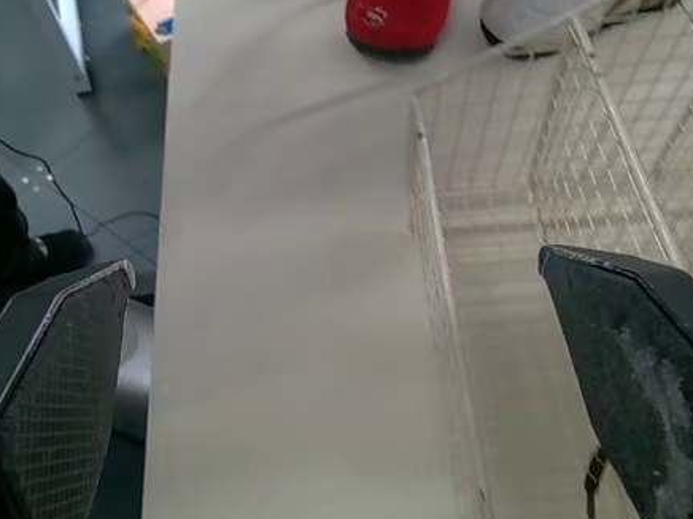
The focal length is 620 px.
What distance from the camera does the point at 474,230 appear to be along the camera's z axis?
373 mm

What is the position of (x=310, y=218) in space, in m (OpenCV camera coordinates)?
(-0.023, -0.026, 0.383)

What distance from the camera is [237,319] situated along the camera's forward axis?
1.148 feet

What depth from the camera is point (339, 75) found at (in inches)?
17.53

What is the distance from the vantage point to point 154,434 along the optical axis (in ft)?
1.044

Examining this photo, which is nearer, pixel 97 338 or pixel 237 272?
pixel 97 338

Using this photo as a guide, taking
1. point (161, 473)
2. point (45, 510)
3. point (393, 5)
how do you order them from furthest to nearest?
point (393, 5) > point (161, 473) > point (45, 510)

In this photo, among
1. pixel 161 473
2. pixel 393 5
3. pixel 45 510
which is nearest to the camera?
pixel 45 510

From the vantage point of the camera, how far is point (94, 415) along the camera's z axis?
0.266 feet

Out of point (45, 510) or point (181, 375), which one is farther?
point (181, 375)

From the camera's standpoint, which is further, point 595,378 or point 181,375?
point 181,375

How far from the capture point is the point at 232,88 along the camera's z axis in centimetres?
44.5

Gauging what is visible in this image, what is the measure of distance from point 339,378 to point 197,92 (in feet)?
0.794

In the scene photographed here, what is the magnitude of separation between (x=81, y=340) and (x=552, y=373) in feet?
0.954

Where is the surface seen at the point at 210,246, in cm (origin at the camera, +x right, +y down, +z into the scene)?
(-8.4, -0.8, 37.6)

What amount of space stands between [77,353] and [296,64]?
0.408m

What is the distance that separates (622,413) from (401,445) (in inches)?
9.44

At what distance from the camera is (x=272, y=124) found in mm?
425

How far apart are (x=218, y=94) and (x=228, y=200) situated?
98 mm

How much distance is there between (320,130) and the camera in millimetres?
420

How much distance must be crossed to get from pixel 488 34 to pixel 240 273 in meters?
0.249

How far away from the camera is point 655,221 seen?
0.200 metres

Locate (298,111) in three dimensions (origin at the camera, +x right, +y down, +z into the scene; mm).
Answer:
(-34, -104, 429)
